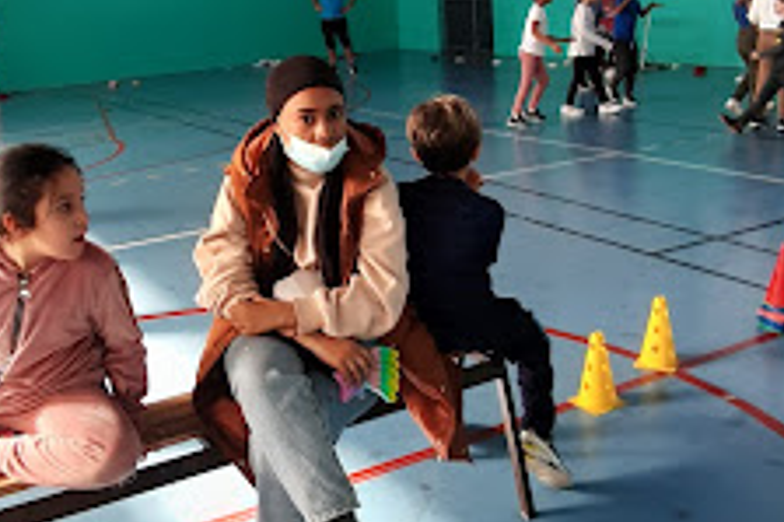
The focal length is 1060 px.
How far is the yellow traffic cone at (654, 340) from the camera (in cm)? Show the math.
Endpoints: (662, 296), (642, 372)
Actual size ~ 34.2 cm
Size in the image = sqrt((662 - 642)**2 + (372 - 296)**2) = 79 px
Distance = focal length * actual size / size in the image = 1060 * 34.2 / 79 = 458.9 cm
